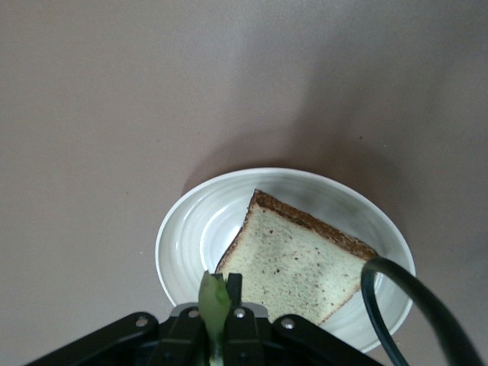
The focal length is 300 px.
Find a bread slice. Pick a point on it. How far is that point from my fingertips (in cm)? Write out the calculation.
Where the fingertips would meet: at (226, 291), depth ≈ 16.4 cm
Bread slice: at (300, 266), depth ≈ 22.9 cm
Ahead = object depth − fingertip depth = 22.9 − 16.4 = 6.5 cm
Right of the fingertips ≈ 5.3 cm
Down from the fingertips ≈ 0.4 cm
Distance = √(ahead² + right² + down²) = √(6.5² + 5.3² + 0.4²) = 8.4 cm
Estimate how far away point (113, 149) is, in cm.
23.5
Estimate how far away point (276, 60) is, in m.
0.18
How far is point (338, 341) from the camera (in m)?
0.10
